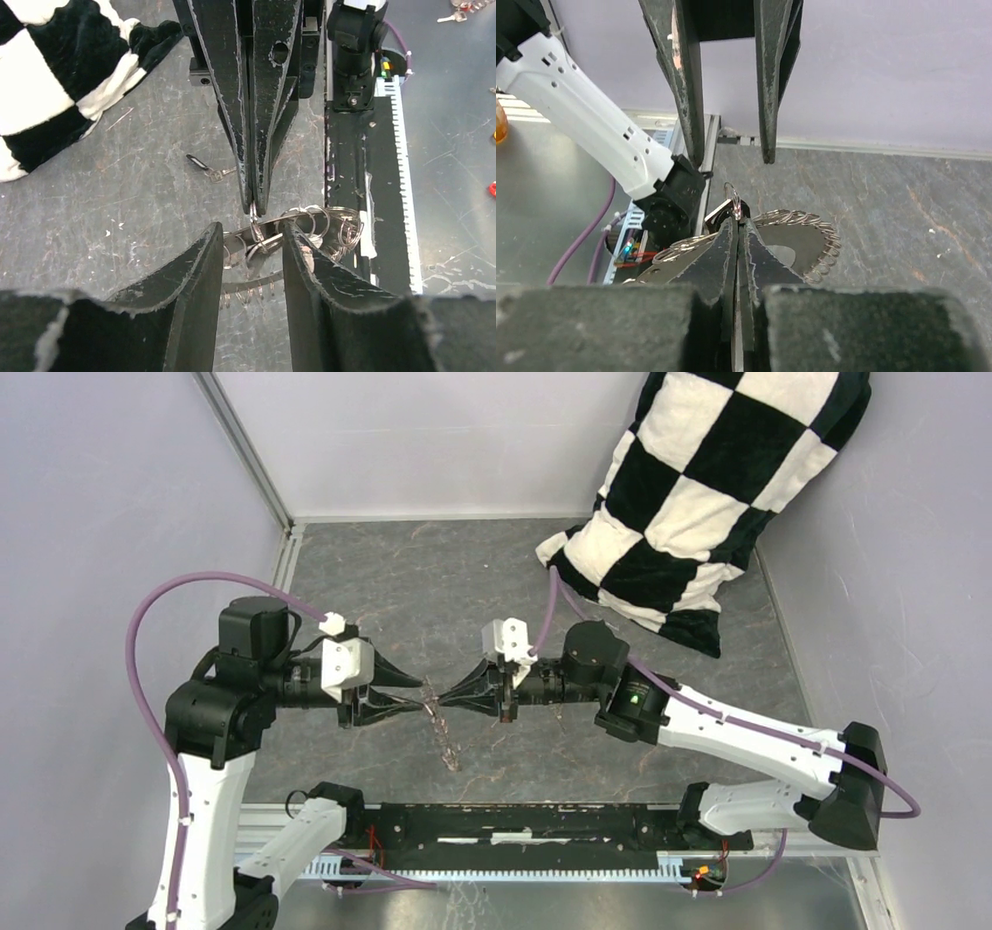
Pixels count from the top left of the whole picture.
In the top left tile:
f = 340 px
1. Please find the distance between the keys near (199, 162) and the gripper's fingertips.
Looks like 43.8 centimeters.
